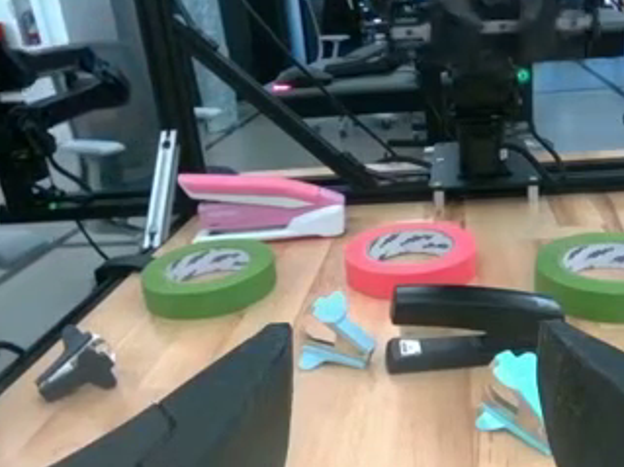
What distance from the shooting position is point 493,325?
1.317 feet

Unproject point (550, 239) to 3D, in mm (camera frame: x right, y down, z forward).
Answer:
(232, 6, 600)

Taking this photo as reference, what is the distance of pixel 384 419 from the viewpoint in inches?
15.05

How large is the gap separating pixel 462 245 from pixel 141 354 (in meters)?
0.28

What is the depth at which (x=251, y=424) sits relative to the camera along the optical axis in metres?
0.08

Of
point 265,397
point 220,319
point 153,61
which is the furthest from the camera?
point 153,61

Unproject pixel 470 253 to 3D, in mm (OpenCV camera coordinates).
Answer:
(137, 17, 538)

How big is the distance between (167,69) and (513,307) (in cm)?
51.5

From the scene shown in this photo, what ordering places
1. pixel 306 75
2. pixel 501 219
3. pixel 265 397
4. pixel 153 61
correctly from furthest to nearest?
1. pixel 306 75
2. pixel 153 61
3. pixel 501 219
4. pixel 265 397

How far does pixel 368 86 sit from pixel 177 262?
2.647ft

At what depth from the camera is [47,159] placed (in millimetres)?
868

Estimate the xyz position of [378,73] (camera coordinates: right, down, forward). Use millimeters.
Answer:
(148, -350, 1386)

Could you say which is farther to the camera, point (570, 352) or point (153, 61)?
point (153, 61)

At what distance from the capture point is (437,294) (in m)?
0.42

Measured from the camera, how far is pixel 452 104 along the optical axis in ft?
2.38

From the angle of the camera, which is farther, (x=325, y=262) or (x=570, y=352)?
(x=325, y=262)

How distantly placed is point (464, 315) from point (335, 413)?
103mm

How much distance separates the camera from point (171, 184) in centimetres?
77.1

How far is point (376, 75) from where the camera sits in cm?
137.2

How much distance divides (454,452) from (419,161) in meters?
0.55

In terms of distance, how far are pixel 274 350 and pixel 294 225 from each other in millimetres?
591

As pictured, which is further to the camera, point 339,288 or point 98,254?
point 98,254

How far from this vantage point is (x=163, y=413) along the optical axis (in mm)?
73
